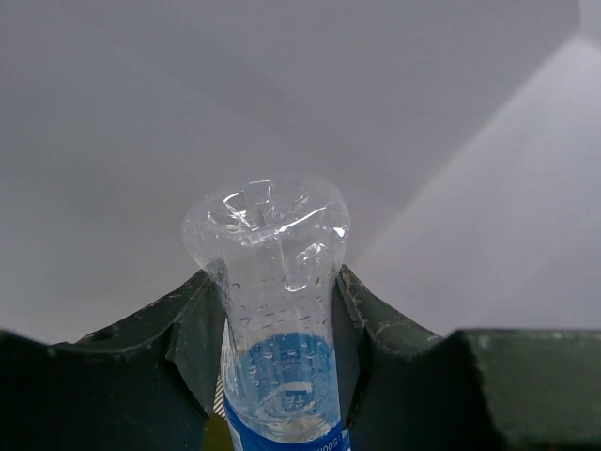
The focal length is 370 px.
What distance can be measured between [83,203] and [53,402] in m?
0.42

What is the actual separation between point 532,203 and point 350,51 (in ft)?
1.35

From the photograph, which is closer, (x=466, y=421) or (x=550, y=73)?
(x=466, y=421)

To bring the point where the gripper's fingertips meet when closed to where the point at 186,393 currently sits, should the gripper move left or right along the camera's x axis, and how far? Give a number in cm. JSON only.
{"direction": "left", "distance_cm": 2.1}

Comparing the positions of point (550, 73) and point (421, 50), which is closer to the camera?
point (421, 50)

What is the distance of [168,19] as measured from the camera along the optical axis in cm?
32.3

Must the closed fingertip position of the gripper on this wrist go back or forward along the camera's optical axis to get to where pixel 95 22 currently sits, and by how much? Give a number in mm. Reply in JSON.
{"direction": "forward", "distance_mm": 153}

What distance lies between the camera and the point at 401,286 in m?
0.69

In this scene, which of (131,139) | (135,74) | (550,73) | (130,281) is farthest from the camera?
(550,73)

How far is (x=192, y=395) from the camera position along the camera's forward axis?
0.315 ft

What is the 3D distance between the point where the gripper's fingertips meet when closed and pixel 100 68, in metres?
0.29

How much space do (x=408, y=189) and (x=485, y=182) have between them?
0.13 meters

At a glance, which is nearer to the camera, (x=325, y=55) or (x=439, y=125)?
(x=325, y=55)

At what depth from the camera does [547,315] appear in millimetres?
597

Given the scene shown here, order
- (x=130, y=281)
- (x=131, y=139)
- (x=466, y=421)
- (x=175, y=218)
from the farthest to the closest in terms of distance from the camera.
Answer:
(x=130, y=281) > (x=175, y=218) > (x=131, y=139) > (x=466, y=421)

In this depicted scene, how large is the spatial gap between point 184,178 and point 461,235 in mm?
487

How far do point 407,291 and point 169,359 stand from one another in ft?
2.16

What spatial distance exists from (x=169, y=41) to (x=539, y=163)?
0.58 metres

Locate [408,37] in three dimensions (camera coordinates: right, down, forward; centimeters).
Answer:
(13.6, -22.5, 42.9)

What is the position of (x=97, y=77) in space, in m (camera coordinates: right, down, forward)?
(-0.179, -0.138, 0.333)

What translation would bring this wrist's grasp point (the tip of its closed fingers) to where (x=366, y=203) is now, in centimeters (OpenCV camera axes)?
(13.2, -6.1, 48.9)

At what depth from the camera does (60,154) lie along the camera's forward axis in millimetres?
361

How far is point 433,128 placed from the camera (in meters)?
0.58

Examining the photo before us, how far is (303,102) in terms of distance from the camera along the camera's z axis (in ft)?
1.43

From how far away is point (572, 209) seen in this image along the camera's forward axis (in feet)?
1.88

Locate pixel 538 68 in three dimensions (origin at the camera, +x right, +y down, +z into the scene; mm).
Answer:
(365, -240, 543)

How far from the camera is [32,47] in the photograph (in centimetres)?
29.5
